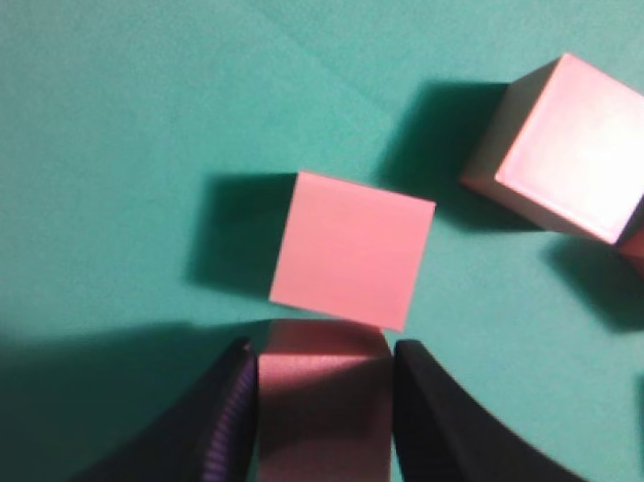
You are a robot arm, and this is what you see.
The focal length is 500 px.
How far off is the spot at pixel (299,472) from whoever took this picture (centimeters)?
11.6 cm
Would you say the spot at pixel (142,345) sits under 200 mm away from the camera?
Yep
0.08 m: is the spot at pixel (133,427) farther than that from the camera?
Yep
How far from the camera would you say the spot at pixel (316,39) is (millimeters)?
135 mm
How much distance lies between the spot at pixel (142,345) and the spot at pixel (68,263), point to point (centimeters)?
3.0 cm
